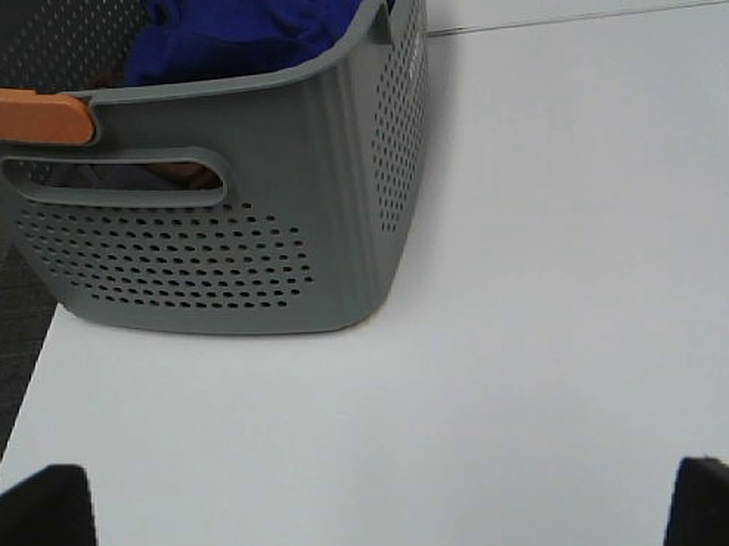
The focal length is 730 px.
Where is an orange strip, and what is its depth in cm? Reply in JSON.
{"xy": [0, 111], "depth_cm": 33.7}
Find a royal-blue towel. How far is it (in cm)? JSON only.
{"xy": [244, 30], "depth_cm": 53.6}
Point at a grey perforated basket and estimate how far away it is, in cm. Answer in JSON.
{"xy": [238, 222], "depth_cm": 38.7}
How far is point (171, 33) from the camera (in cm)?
53.4
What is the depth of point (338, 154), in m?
0.365
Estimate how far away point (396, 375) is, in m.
0.444
